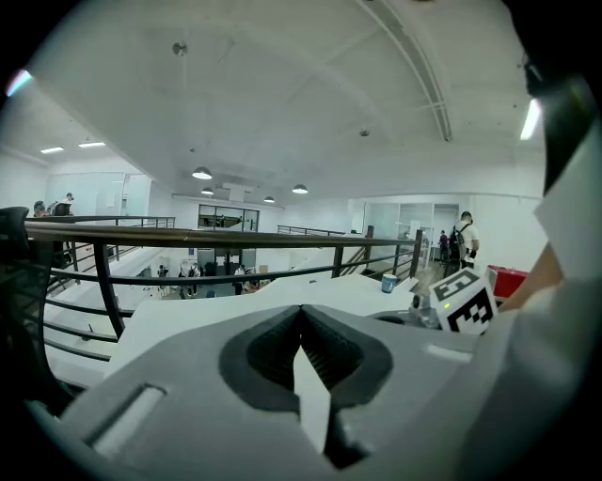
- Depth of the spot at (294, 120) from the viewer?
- ~2.86 m
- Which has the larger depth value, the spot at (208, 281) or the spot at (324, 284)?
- the spot at (324, 284)
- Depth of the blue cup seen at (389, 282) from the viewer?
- ~0.69 m
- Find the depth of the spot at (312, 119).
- ~2.79 m
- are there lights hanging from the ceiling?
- yes, there are a few.
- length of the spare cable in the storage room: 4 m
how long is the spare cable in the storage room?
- the spare cable is 4 m long.
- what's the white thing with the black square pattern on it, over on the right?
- it's a white block with black-and-white marker patterns printed on its faces.
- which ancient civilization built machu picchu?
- machu picchu was built by the inca.
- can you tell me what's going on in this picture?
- it's a wide fisheye view from a gripper in a bright white indoor space, with dark railings, a white table and some people in the background.
